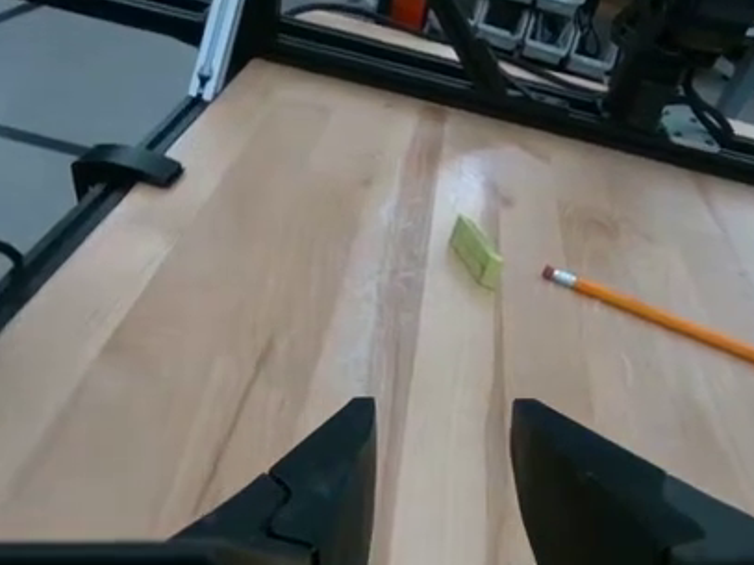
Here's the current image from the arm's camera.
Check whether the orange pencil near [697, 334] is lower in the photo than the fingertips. no
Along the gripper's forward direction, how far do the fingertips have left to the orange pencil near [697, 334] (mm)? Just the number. 242
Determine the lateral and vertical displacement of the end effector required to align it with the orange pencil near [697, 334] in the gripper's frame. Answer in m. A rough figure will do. right 0.18, down 0.08
